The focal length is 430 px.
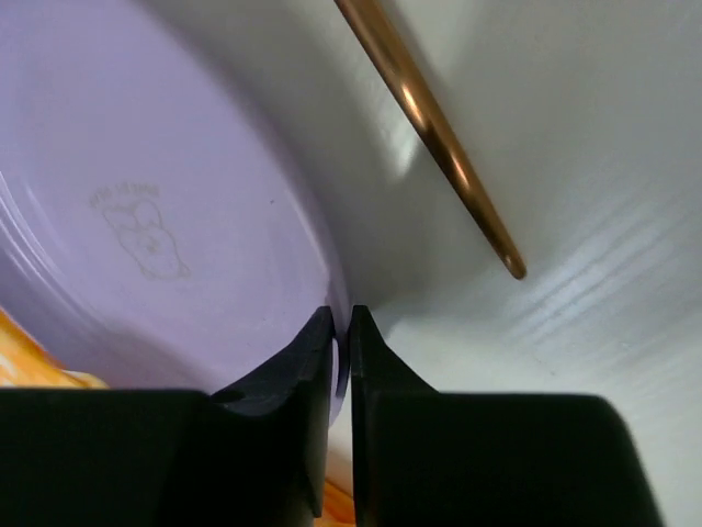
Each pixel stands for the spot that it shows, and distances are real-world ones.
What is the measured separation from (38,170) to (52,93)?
4.0 centimetres

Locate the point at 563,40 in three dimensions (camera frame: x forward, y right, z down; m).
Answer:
(0.090, 0.043, -0.046)

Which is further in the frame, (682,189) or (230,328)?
(230,328)

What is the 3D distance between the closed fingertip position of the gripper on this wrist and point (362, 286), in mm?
12

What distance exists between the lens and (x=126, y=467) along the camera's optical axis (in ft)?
0.10

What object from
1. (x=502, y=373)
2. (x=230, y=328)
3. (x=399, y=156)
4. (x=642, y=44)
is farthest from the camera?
(x=230, y=328)

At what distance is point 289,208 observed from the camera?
0.13 metres

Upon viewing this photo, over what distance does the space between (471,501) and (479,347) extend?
0.12 m

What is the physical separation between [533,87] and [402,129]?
0.109 ft

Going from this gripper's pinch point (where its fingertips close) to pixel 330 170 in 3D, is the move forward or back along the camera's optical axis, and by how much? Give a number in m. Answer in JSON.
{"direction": "back", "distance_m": 0.021}

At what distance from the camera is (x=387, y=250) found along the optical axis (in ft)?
0.45

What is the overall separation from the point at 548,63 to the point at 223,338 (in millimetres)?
157

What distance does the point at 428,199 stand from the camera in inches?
4.78

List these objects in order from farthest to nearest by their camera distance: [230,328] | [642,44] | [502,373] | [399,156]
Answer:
[230,328]
[502,373]
[399,156]
[642,44]

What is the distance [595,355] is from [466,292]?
42mm

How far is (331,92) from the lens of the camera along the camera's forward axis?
115 millimetres

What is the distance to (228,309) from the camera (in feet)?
0.57

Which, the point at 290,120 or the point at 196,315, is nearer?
the point at 290,120

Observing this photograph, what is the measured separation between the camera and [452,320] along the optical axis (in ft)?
0.46

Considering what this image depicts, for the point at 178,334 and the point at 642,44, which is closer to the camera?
the point at 642,44

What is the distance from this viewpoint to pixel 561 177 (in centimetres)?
10.5

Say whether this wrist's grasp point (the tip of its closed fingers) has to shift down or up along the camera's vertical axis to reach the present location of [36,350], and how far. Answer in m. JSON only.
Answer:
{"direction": "down", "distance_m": 0.025}

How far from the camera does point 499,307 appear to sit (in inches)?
5.19

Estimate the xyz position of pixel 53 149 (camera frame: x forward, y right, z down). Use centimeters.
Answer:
(15.9, -11.5, -4.1)

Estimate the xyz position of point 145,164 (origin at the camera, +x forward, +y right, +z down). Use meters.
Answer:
(0.146, -0.074, -0.033)

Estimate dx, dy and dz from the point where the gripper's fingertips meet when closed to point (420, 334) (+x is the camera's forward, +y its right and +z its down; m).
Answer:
(0.001, 0.027, 0.007)

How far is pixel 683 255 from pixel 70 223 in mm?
217
